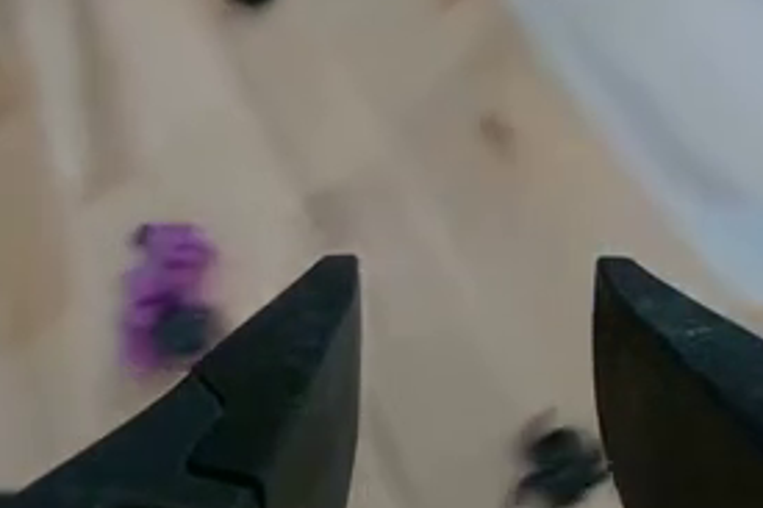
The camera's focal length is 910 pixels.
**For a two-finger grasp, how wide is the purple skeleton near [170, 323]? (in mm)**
27

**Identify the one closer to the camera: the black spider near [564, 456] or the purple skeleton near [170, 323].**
black spider

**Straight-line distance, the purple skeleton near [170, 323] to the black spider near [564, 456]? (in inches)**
5.6

